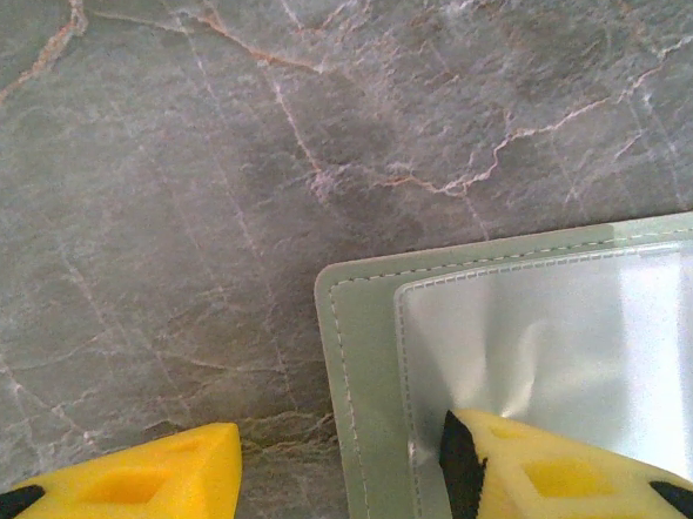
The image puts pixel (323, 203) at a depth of 3.5 in.
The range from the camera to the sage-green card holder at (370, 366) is 3.7 in.
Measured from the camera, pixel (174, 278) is 3.5 in away.
